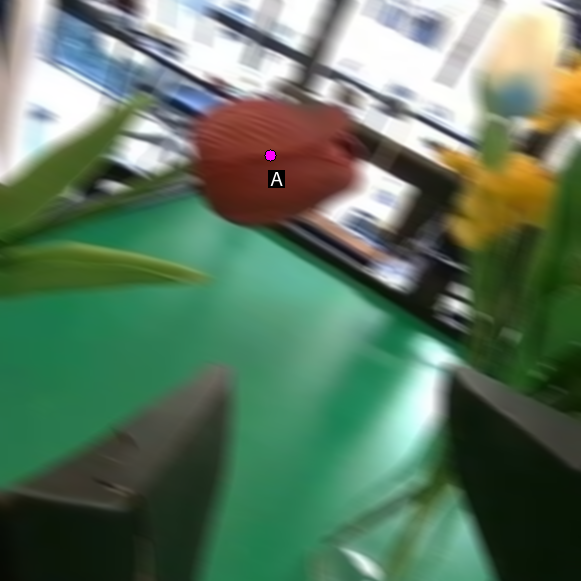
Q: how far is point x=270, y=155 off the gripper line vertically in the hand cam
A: up: 44 millimeters
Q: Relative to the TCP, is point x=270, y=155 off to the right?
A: no
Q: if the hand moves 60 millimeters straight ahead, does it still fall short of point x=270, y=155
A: no
